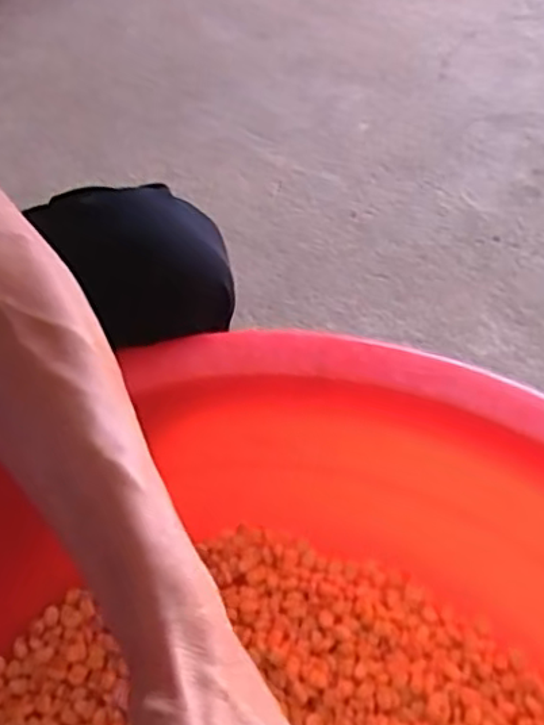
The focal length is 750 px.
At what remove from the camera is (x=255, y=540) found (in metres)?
0.475

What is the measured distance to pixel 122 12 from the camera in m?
1.241

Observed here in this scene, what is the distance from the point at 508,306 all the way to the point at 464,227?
126mm

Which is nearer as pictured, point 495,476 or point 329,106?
point 495,476

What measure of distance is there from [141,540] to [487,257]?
84.7 cm

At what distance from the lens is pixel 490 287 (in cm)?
102.3

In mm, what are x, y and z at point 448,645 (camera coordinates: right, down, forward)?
(99, 159, 454)

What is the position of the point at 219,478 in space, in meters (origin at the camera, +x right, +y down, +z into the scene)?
(-0.031, 0.067, 0.450)

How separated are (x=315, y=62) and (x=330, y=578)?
0.961 metres

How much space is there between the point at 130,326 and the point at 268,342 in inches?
2.93

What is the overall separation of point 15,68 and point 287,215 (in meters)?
0.540

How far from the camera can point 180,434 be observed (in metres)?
0.421

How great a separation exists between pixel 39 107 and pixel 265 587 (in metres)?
0.941

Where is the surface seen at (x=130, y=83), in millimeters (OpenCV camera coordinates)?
(-229, -454, 1174)

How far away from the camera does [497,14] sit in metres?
1.289

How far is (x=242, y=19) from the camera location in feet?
4.131

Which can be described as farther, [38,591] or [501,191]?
[501,191]

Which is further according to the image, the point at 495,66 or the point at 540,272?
the point at 495,66

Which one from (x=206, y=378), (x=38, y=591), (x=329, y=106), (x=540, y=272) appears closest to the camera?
(x=206, y=378)

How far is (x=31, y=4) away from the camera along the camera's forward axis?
122.8 centimetres

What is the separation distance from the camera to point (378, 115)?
3.821ft

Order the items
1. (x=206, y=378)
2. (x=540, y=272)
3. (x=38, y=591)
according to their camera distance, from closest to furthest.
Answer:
(x=206, y=378), (x=38, y=591), (x=540, y=272)

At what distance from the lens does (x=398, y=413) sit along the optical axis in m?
0.402
